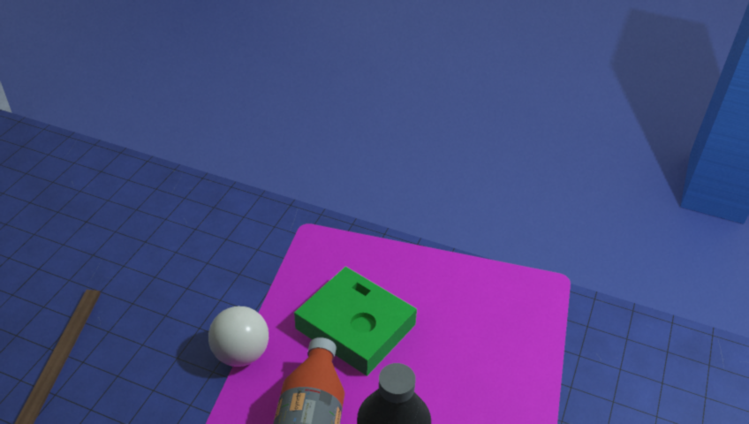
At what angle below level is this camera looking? 43 degrees
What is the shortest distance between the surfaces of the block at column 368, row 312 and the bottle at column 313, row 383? 0.010 m
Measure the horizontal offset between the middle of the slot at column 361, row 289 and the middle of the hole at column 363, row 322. 0.051 m
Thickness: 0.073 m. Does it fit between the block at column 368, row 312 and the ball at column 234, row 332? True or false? False
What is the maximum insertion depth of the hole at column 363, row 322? 0.009 m
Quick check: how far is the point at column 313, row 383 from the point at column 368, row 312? 0.141 m
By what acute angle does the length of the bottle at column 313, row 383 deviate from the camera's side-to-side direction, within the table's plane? 83 degrees
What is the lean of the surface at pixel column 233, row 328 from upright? 67 degrees
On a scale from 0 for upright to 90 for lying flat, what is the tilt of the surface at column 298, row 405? 78 degrees
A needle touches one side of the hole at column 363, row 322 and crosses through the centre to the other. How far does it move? 0.030 m
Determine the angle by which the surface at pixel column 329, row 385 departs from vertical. 54 degrees
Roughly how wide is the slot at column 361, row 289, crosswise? 0.011 m
